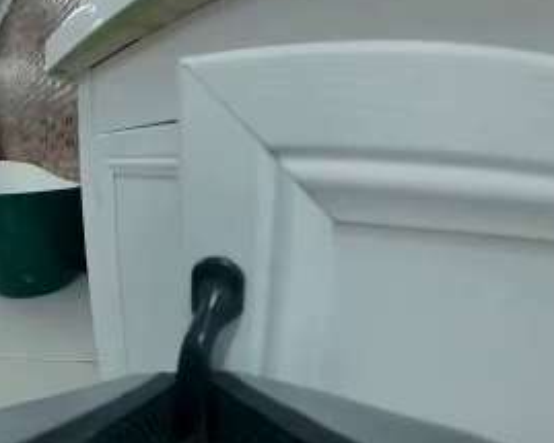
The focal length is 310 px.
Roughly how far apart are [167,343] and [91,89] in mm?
330

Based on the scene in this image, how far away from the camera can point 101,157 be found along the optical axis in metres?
0.339

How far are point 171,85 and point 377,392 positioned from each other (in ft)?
0.917

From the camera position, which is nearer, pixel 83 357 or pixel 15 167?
pixel 83 357

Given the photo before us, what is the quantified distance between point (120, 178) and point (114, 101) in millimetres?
90

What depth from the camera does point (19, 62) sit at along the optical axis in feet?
6.171

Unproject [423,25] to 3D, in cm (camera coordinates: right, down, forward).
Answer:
(7.7, -9.5, 14.1)

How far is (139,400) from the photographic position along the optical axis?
0.077m

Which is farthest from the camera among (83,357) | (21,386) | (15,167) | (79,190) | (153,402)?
(15,167)

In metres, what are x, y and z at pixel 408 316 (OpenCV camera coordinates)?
(0.071, 0.050, 0.165)

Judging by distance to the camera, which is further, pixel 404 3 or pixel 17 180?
pixel 17 180

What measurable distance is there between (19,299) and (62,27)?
4.521 ft

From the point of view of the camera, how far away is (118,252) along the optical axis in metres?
0.351

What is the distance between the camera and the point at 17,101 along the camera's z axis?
197.5 centimetres

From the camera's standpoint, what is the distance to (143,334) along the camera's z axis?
34.6 cm

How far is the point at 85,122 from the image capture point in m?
0.354

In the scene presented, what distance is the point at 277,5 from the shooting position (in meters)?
0.182

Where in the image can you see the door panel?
[522,289]
